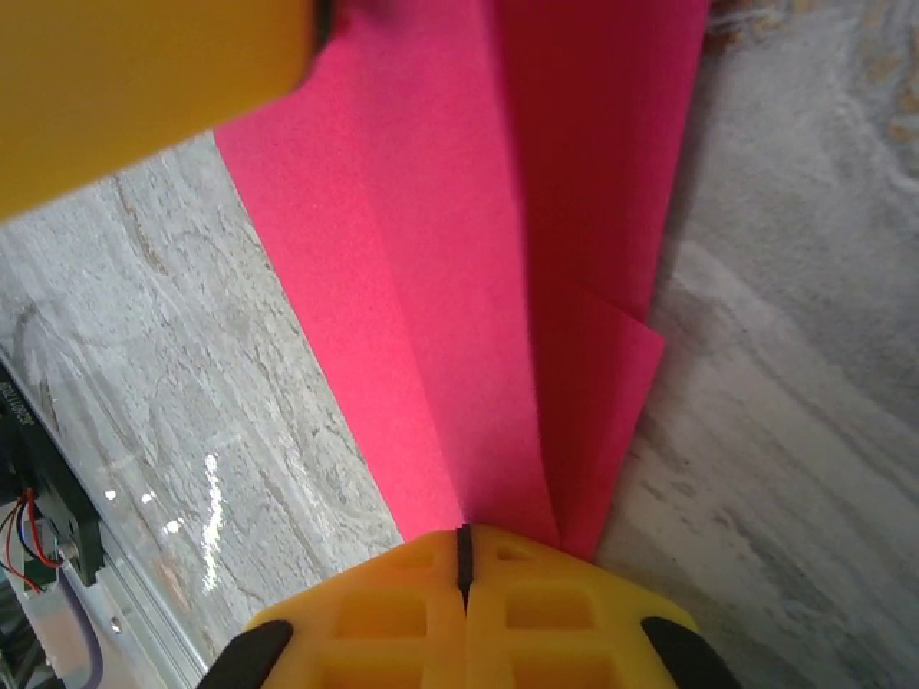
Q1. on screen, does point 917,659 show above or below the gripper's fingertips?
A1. Below.

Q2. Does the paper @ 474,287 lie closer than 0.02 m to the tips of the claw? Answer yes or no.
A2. No.

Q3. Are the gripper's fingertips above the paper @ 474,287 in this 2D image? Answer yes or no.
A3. No.

